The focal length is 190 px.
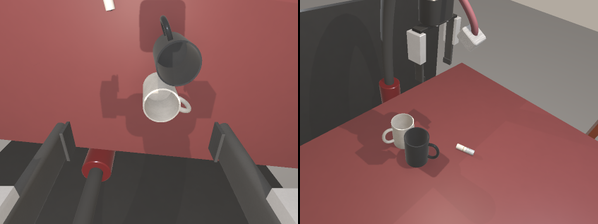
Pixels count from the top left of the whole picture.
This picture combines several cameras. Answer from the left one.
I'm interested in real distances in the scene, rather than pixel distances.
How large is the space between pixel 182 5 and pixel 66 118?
0.378m

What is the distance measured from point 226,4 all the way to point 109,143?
1.394 ft

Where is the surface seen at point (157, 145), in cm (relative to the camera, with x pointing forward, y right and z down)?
(54.1, 2.4, 9.6)

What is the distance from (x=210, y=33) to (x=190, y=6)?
67 mm

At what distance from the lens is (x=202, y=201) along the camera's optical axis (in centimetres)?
67.3

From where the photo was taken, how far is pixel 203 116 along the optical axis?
0.499 m

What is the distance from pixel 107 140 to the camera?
1.732 feet

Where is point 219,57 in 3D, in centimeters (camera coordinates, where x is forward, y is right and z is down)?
(42.8, 15.3, -12.0)

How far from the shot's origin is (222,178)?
785mm

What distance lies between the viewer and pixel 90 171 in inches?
21.29

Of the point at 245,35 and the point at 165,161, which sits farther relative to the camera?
the point at 165,161

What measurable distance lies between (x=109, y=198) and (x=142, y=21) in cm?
54.5

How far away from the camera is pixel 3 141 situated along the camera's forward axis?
1.529 m

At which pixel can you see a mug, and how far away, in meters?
[176,57], 0.421 meters

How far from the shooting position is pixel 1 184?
60.9cm

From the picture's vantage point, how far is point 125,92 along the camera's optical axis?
0.460 m
